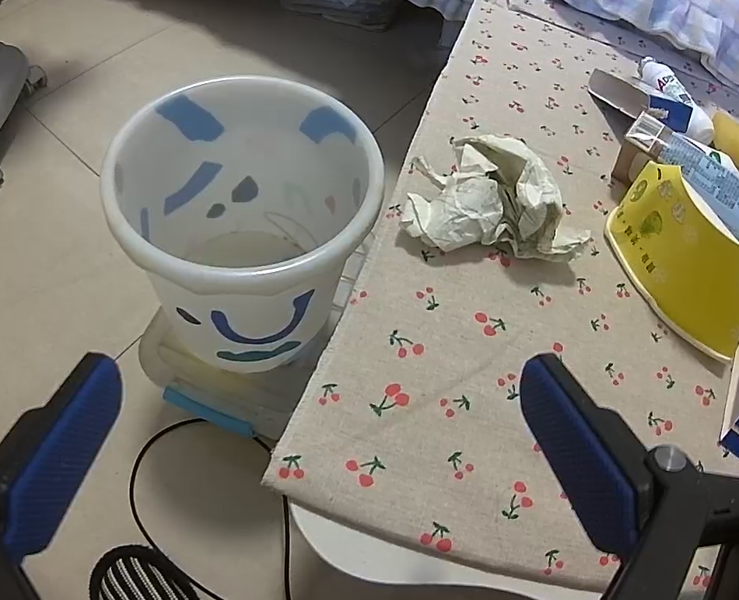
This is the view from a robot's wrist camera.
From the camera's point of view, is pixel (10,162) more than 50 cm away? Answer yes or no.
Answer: Yes.
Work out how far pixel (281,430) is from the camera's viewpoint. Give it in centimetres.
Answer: 38.5
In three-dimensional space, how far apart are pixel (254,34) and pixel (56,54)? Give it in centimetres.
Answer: 47.7
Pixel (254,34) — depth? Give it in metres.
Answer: 0.891
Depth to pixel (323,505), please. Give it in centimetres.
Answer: 18.2
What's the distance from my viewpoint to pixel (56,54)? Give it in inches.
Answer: 31.8
